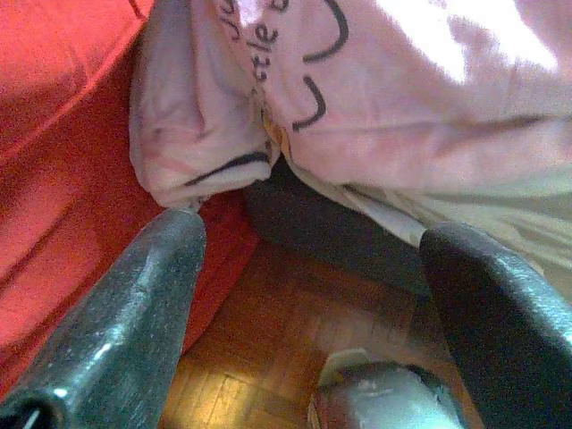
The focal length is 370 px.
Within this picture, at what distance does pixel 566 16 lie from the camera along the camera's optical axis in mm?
138

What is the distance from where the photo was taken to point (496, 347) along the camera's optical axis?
0.222 feet

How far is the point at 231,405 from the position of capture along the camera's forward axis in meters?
0.494

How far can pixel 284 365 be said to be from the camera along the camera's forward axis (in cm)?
50.9

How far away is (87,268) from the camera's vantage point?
308 millimetres

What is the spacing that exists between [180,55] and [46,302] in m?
0.216

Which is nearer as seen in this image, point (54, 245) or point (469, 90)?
point (469, 90)

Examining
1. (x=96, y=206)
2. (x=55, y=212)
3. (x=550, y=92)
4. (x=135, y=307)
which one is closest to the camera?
(x=135, y=307)

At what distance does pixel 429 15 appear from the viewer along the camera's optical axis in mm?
157

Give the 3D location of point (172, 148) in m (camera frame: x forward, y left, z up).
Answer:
(0.286, 0.090, 0.052)

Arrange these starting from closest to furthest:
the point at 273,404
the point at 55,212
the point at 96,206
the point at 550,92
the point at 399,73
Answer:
the point at 550,92 < the point at 399,73 < the point at 55,212 < the point at 96,206 < the point at 273,404

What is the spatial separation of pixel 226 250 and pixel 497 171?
37.7cm

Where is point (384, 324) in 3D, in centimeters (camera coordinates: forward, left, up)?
(52.3, -14.6, -16.2)

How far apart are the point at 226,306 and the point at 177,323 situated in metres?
0.479

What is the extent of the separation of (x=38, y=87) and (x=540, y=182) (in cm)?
26.7

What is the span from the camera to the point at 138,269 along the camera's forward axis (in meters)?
0.067

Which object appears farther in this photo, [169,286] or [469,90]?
[469,90]

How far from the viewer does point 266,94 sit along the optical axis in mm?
221

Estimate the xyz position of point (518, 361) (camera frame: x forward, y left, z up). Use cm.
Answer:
(6.2, -4.1, -2.6)

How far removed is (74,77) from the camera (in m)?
0.179

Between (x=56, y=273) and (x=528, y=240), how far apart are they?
359mm

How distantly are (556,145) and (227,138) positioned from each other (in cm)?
21.2
